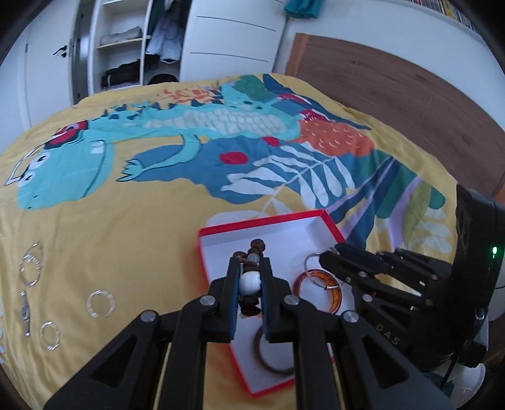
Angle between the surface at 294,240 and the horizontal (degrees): 3
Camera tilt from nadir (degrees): 45
